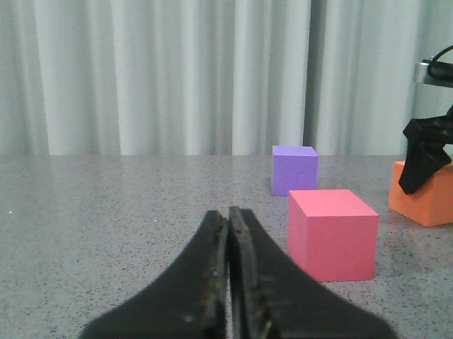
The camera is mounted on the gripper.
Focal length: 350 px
1. If this image had been mistakenly mirrored left-to-right, on which side of the red-pink cube at <333, 226> would the orange cube at <428, 206> appear, left or right?
Left
2. Suppose the right side of the image were blacked out. Would the red-pink cube at <333, 226> be hidden?
Yes
3. Listing them right to left as the camera sees them, which should I name first, the orange cube at <428, 206> or the purple cube at <294, 162>?
The orange cube
4. Taking the top-left corner as the origin, which would have the minimum y pixel coordinate, the red-pink cube at <333, 226> or the purple cube at <294, 162>?
The purple cube
5. Would it be a mistake to say the red-pink cube at <333, 226> is farther from the camera than the purple cube at <294, 162>?
Yes
